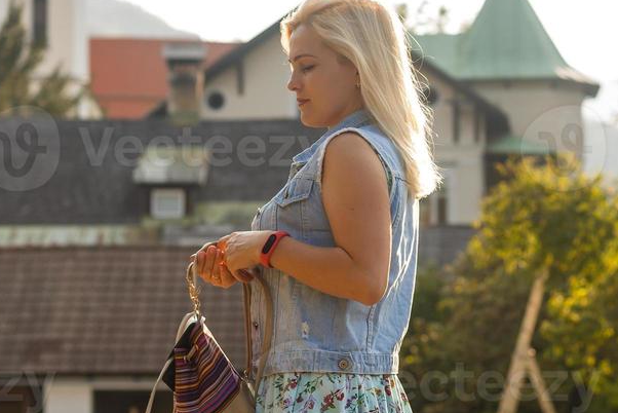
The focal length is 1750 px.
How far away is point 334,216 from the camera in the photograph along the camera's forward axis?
4454 mm

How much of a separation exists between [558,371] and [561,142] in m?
30.2

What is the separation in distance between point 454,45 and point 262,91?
11.0 metres

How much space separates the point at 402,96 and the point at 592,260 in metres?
15.3

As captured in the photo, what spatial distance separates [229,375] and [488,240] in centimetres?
1594

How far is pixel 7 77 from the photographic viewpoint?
214 ft

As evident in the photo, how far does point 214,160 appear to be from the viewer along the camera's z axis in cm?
4749

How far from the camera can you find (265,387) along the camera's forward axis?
15.3 ft

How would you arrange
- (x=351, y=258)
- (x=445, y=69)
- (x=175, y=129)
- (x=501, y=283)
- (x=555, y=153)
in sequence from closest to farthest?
1. (x=351, y=258)
2. (x=555, y=153)
3. (x=501, y=283)
4. (x=175, y=129)
5. (x=445, y=69)

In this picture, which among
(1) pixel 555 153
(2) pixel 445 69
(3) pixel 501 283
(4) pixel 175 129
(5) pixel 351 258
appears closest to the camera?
(5) pixel 351 258

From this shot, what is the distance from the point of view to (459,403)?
109ft

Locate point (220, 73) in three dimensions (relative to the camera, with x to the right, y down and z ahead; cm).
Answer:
(-289, -434, 5709)

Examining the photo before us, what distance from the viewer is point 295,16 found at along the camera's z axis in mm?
4645

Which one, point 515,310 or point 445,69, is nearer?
point 515,310

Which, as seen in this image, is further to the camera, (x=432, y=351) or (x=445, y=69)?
(x=445, y=69)

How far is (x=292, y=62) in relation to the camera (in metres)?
4.64

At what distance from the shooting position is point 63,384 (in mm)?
33238

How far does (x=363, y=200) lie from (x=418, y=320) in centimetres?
3103

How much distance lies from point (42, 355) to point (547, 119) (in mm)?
32338

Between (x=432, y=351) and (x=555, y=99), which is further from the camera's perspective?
(x=555, y=99)

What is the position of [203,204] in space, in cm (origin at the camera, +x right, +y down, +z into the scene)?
(-280, -4, 4661)

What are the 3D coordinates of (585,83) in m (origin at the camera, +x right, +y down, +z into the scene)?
(10.15, -4.50, 63.79)

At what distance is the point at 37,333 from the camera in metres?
33.9
